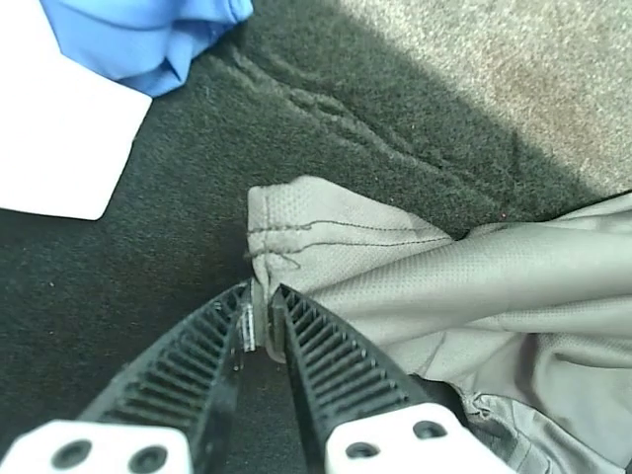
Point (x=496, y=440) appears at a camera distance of 22.5 cm.
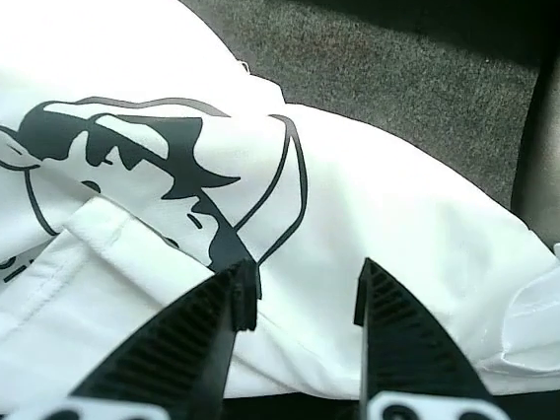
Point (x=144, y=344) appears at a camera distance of 9.7 cm.
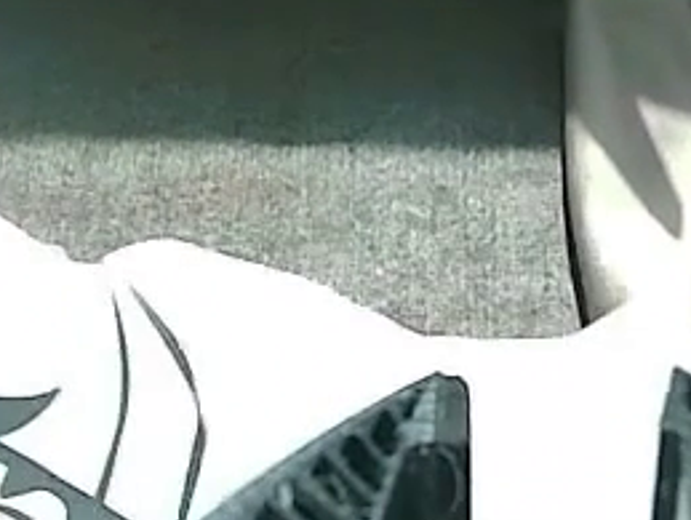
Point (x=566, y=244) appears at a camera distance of 35.3 cm.
